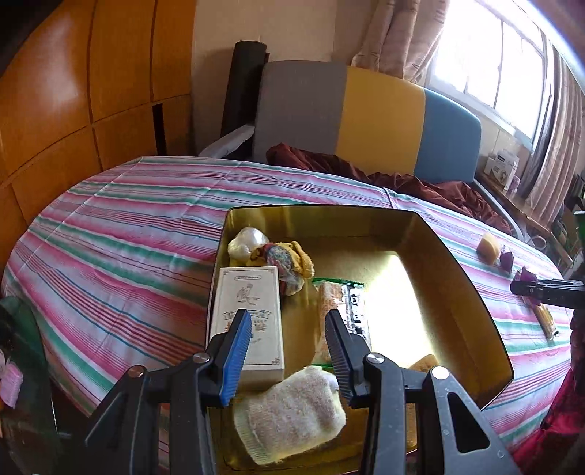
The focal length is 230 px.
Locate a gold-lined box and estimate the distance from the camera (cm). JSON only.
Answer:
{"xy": [472, 292], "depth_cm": 19.1}

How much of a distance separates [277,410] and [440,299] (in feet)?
0.799

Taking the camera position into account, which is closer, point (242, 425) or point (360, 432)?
point (242, 425)

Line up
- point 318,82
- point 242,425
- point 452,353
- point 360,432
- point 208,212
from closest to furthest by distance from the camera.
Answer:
point 242,425 → point 360,432 → point 452,353 → point 208,212 → point 318,82

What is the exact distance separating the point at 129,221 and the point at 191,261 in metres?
0.172

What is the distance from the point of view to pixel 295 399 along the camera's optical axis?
0.121 metres

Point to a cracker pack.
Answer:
[343,309]

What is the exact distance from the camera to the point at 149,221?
1.049 ft

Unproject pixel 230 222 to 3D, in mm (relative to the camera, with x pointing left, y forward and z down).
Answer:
(69, 263, -39)

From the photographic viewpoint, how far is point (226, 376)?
0.225 ft

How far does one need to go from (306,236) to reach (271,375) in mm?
211

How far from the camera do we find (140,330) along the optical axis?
18.8cm

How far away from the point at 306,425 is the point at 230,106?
3.908 feet

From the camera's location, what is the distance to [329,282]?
0.227 metres

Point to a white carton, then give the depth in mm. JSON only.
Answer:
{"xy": [264, 329], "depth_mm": 150}

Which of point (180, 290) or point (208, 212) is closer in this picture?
point (180, 290)

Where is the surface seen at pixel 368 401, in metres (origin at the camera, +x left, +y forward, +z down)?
(-0.029, 0.063, 0.052)

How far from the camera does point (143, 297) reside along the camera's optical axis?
0.215m

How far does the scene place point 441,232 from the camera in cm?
36.6

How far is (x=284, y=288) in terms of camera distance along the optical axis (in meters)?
0.221

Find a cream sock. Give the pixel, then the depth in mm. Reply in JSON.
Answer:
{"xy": [292, 416], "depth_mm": 112}
